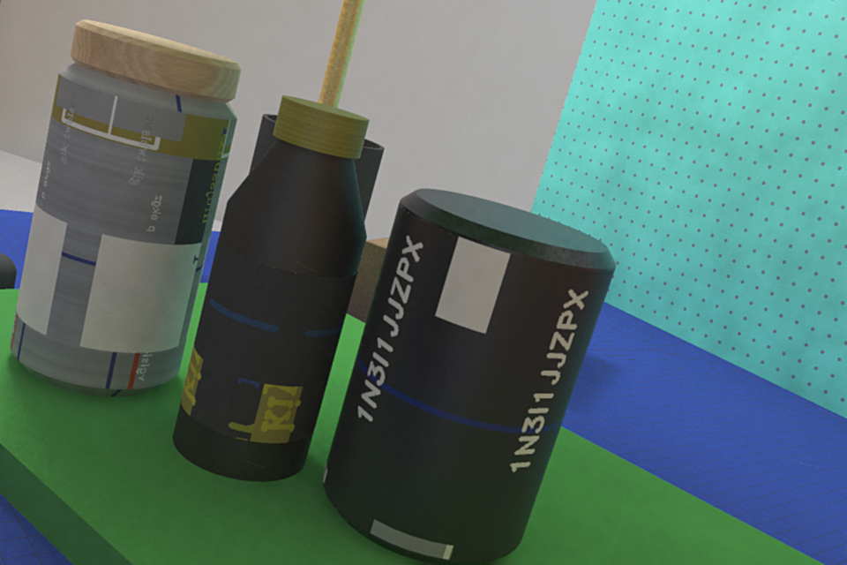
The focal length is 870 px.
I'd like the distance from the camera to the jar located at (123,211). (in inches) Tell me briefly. About 11.9 in.
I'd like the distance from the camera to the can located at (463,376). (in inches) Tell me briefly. About 10.3 in.
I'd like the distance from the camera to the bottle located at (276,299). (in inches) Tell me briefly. About 11.1 in.
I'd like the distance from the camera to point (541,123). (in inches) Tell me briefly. About 149.4 in.
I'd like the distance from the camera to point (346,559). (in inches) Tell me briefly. About 10.6 in.
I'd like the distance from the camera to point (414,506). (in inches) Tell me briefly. About 10.7 in.
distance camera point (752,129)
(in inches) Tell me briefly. Depth: 29.5 in.
